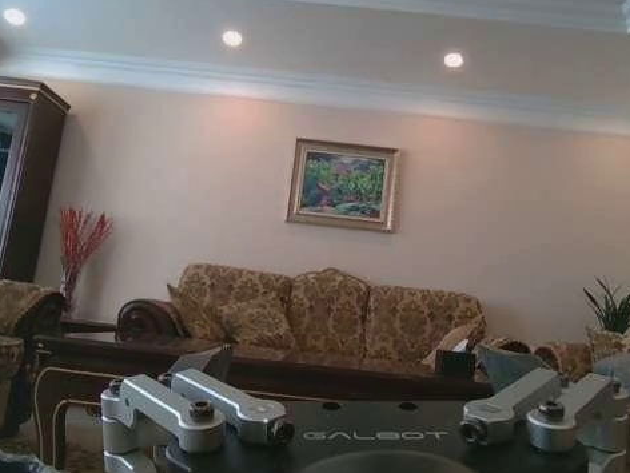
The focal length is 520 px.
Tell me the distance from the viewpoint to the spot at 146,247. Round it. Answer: 389 centimeters
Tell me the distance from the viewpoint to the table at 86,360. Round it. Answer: 170 centimeters
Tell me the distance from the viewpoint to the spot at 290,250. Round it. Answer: 386 centimeters
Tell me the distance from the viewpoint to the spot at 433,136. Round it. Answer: 397 centimeters
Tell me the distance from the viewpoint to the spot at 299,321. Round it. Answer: 345 centimeters
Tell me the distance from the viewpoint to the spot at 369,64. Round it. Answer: 379 centimeters
